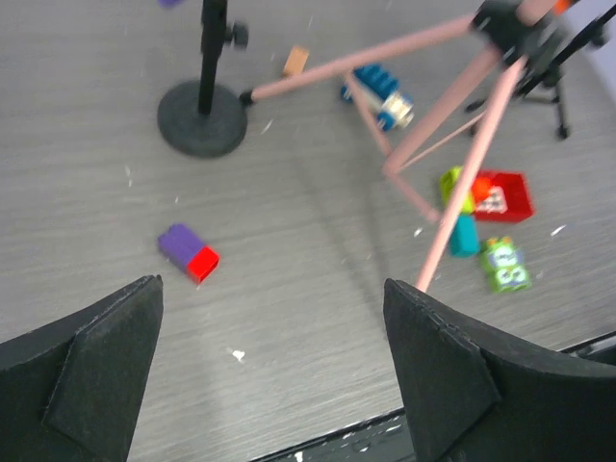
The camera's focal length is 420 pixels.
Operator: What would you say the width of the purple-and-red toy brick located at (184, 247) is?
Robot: About 0.036 meters.
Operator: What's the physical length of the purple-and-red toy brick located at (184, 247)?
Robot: About 0.064 meters.
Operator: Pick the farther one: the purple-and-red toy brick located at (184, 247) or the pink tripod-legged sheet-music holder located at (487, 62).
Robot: The purple-and-red toy brick.
